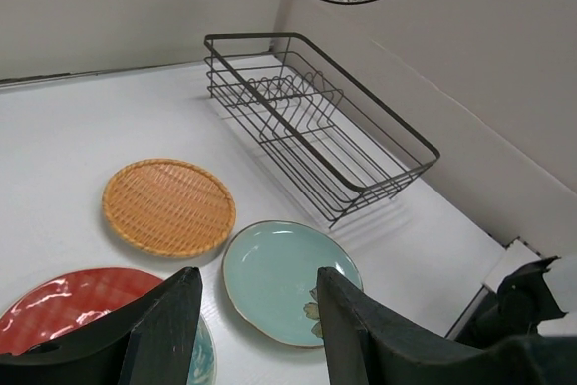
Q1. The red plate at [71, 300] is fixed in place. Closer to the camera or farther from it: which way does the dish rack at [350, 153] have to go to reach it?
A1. Closer.

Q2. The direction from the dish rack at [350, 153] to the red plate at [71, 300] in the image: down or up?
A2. Down.

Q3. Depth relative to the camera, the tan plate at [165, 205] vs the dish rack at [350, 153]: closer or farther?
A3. Closer.

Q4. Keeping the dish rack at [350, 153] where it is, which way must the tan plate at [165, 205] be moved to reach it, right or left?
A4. Right.

